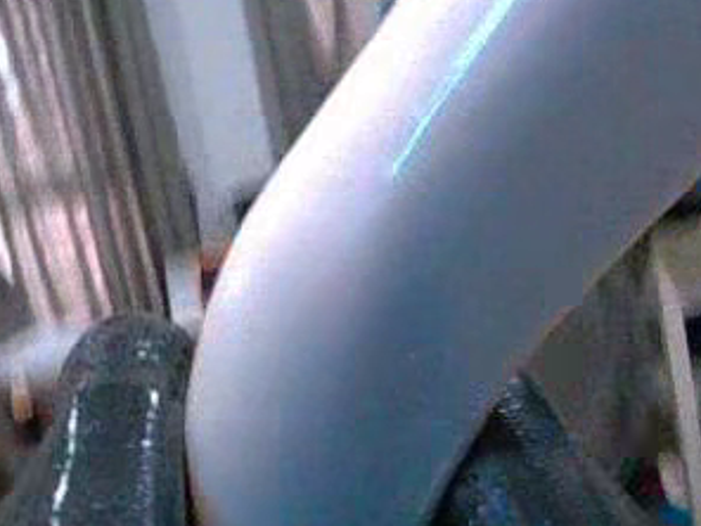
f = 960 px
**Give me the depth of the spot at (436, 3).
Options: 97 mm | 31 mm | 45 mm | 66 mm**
66 mm

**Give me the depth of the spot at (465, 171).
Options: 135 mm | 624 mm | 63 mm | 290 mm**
63 mm

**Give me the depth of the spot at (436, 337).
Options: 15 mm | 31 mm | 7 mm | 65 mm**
65 mm

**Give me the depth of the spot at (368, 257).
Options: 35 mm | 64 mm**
64 mm

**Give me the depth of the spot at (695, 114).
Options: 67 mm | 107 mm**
67 mm

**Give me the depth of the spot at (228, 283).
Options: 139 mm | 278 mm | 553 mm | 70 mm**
70 mm

